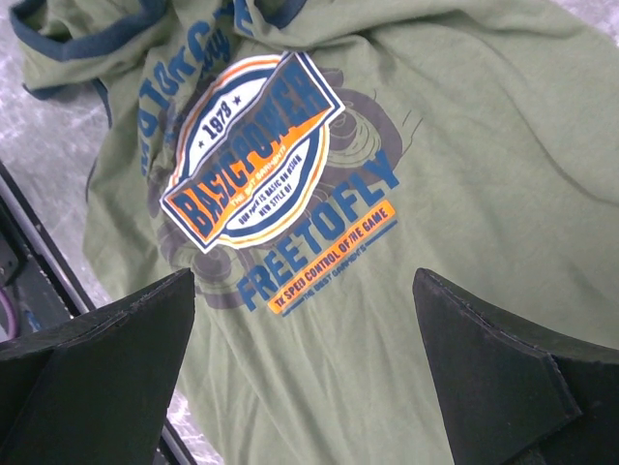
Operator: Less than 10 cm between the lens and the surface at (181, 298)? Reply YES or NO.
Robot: NO.
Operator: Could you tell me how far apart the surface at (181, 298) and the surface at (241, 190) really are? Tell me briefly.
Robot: Estimated: 18.6 cm.
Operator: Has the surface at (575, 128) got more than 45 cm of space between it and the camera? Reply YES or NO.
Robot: NO.
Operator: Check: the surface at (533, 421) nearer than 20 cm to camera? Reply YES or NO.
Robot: YES.
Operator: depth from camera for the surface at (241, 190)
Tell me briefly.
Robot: 31.1 cm or so.
